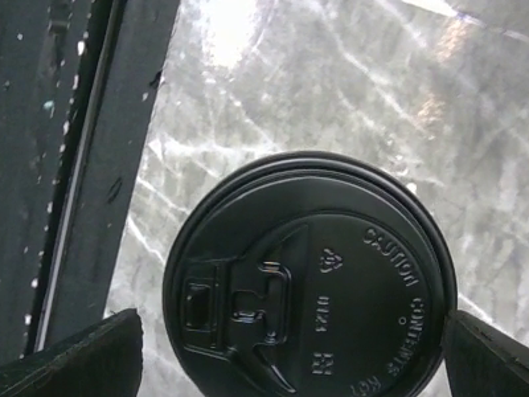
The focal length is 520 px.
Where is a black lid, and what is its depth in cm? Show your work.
Pixel: (310, 287)
Opposite edges: (164, 293), (455, 293)
Size in the image = 455 - 164 = 291 px
Physical size ≈ 8.6 cm
Distance = focal length * physical size / size in the image = 520 * 8.6 / 291 = 15.4 cm
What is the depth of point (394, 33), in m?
0.246
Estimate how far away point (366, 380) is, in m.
0.150
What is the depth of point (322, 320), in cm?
14.7
